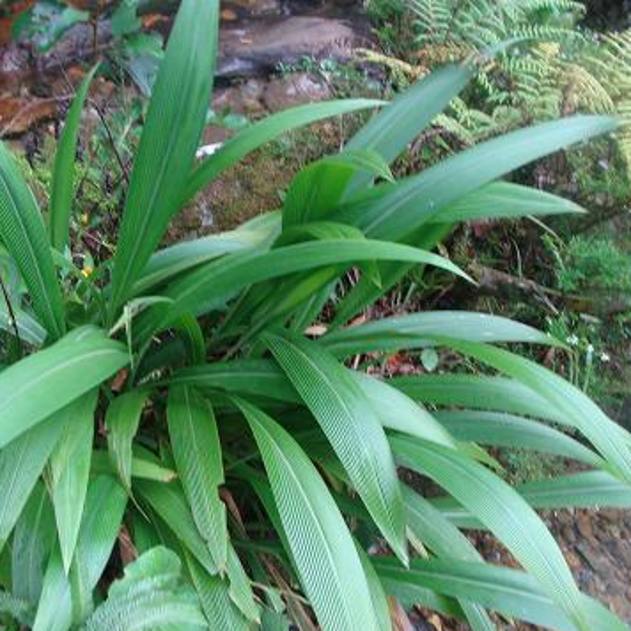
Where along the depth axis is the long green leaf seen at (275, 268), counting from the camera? 1.55m
